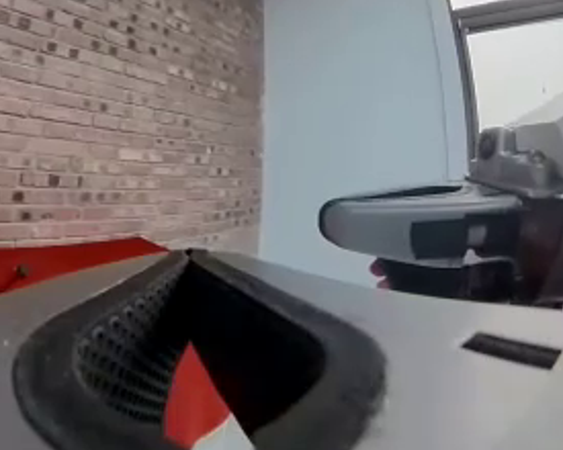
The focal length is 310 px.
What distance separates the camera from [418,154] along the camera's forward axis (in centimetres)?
158.1

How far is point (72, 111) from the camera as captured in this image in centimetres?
84.7

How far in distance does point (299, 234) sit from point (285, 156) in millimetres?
475

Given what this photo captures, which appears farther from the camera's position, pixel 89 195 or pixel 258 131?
pixel 258 131

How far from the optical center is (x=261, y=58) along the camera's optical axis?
181.0 centimetres

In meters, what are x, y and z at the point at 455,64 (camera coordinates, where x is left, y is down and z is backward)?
(-0.899, -0.692, -1.378)

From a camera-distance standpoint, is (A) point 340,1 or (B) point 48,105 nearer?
(B) point 48,105

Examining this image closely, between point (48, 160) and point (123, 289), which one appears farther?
point (48, 160)

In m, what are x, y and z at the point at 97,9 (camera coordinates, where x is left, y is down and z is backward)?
(0.660, -0.771, -0.805)

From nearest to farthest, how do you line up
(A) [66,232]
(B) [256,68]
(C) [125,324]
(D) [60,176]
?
1. (C) [125,324]
2. (D) [60,176]
3. (A) [66,232]
4. (B) [256,68]

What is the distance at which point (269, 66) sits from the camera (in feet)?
6.089

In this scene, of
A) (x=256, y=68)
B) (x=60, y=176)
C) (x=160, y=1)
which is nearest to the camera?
(x=60, y=176)

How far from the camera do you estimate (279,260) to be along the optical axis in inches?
81.36

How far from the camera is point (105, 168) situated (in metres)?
1.023

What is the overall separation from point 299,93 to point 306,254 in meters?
0.969

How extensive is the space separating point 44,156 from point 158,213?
0.570 meters

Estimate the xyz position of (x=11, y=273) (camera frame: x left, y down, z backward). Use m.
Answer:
(0.650, 0.182, -0.630)

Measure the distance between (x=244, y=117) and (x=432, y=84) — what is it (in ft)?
3.381

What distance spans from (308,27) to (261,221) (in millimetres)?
1266

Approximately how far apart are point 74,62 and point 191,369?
0.996m

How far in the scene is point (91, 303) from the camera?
2.79 inches

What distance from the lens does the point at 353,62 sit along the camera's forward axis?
162.1cm

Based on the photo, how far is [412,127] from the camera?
1.564 m
